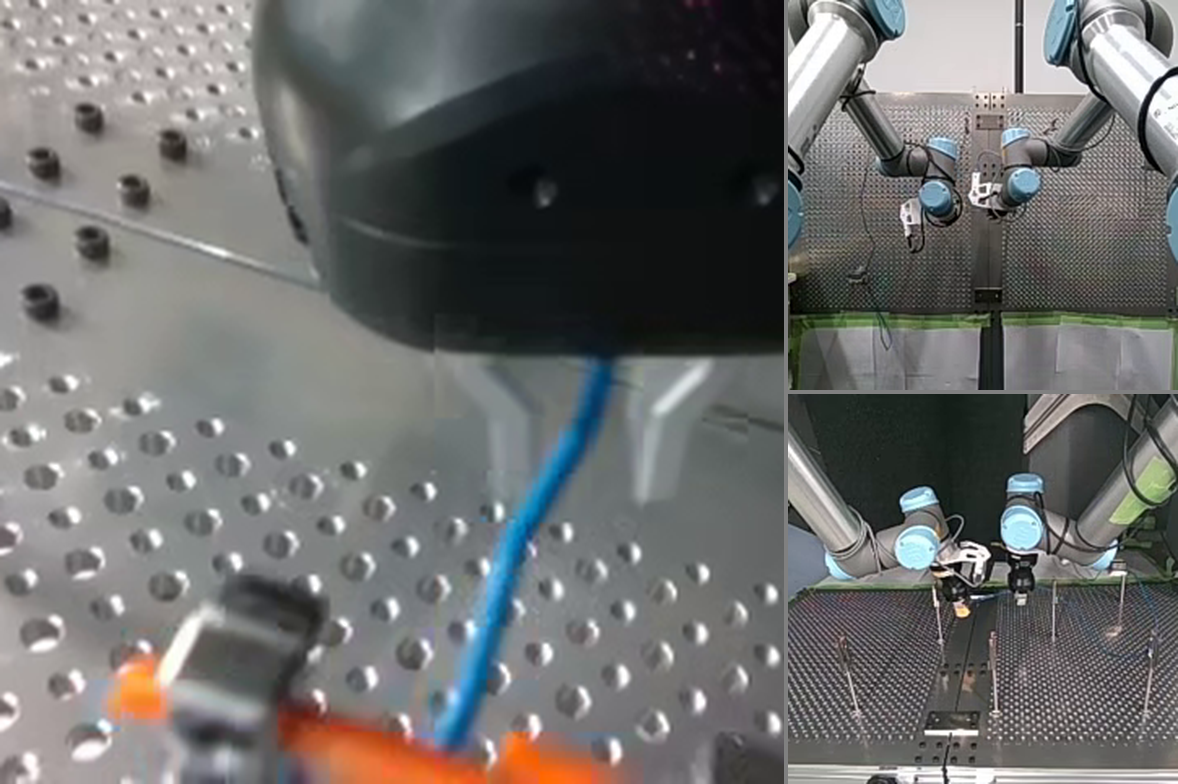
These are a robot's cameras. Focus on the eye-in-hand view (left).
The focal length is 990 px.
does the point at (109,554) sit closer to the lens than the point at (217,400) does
yes

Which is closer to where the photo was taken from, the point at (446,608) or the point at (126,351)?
point at (446,608)

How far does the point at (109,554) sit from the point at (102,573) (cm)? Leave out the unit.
0.6

